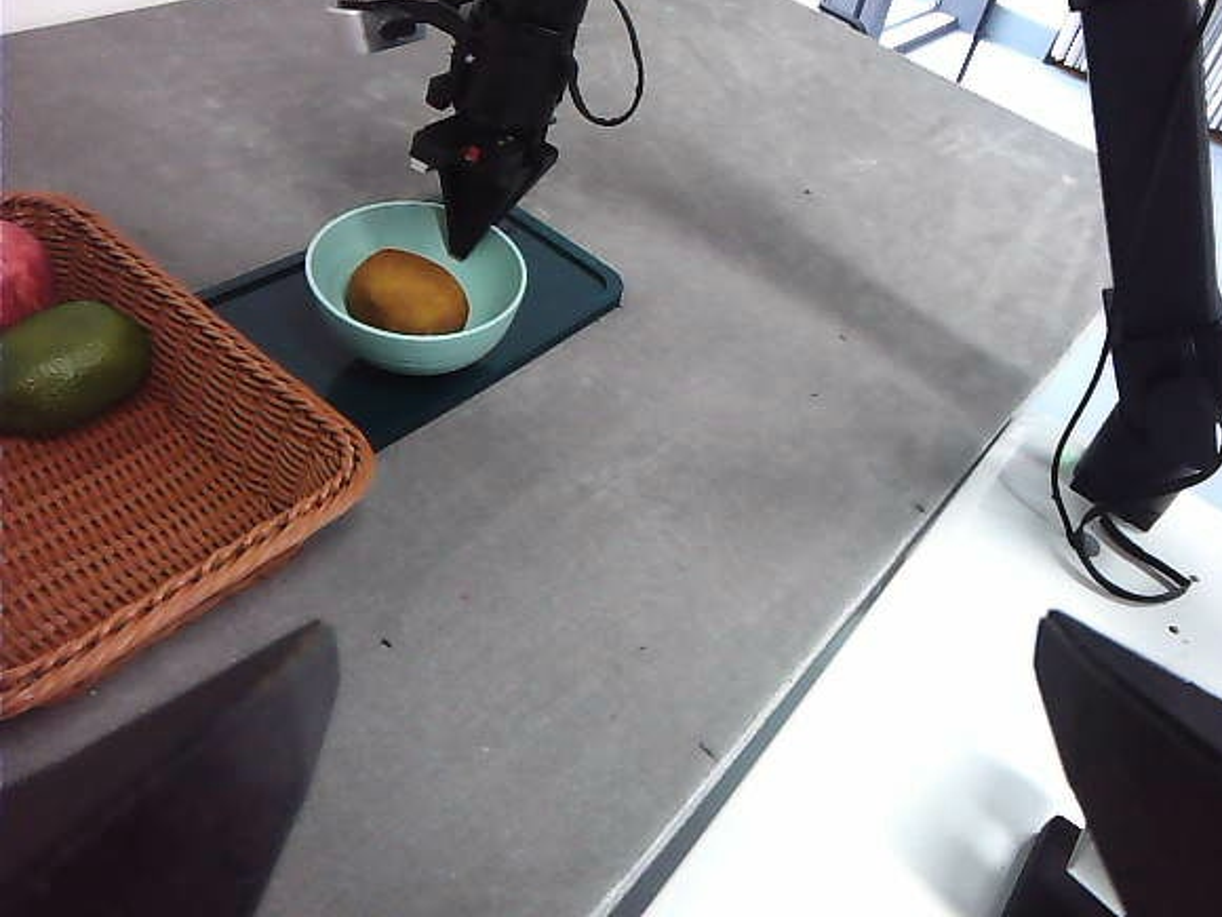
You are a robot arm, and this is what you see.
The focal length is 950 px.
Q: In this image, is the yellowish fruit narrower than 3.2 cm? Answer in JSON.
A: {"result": false}
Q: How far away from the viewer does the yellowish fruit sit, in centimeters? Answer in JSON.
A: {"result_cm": 55.6}
